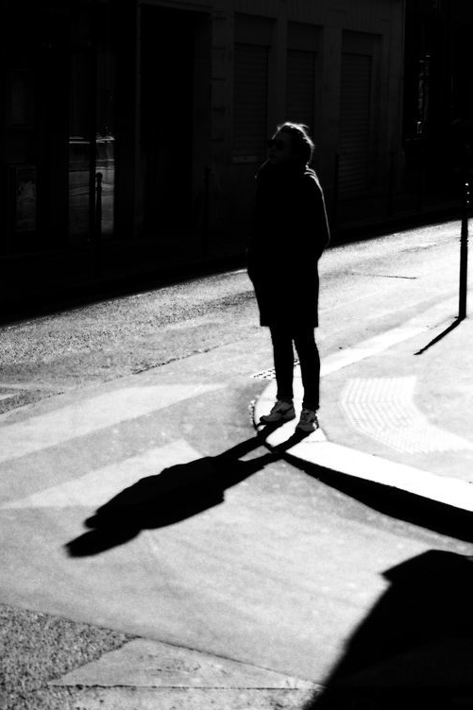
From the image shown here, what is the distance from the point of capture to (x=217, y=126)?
73.1 feet

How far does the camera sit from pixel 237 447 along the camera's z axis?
7.73 m

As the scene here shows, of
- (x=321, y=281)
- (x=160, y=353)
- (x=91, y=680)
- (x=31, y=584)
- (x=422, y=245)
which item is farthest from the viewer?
(x=422, y=245)

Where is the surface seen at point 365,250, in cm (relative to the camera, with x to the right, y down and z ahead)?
(171, -138, 1812)

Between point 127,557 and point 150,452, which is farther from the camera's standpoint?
point 150,452

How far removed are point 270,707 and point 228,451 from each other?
3.37 meters

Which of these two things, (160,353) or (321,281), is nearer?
(160,353)

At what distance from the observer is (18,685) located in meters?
4.40

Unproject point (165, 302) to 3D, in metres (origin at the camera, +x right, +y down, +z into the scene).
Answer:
(-0.70, -0.52, 13.49)

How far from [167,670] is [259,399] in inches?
166

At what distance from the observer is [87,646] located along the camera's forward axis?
188 inches

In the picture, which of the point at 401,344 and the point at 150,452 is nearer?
the point at 150,452

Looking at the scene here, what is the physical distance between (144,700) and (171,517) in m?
2.05

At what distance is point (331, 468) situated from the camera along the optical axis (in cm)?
704

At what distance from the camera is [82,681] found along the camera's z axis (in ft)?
14.7

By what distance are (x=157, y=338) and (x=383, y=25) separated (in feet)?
64.2

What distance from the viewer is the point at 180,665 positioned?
4631mm

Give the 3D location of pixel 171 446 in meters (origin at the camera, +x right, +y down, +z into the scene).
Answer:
(-0.36, 0.51, 7.71)

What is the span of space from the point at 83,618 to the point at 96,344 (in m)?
6.14

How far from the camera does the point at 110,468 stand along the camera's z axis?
7.19m

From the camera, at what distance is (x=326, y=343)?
11.1 meters

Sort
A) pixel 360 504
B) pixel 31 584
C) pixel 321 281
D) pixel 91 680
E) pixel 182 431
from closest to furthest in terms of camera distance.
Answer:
pixel 91 680
pixel 31 584
pixel 360 504
pixel 182 431
pixel 321 281

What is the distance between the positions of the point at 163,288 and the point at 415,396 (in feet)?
20.9
